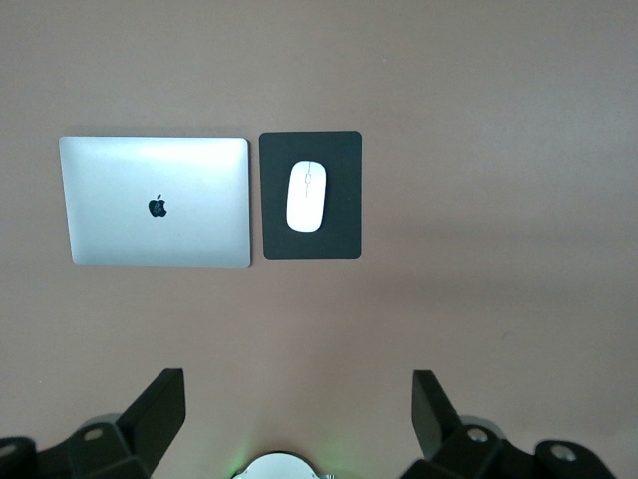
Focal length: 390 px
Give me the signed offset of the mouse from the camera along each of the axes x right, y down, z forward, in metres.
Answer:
-0.025, -0.076, 0.617
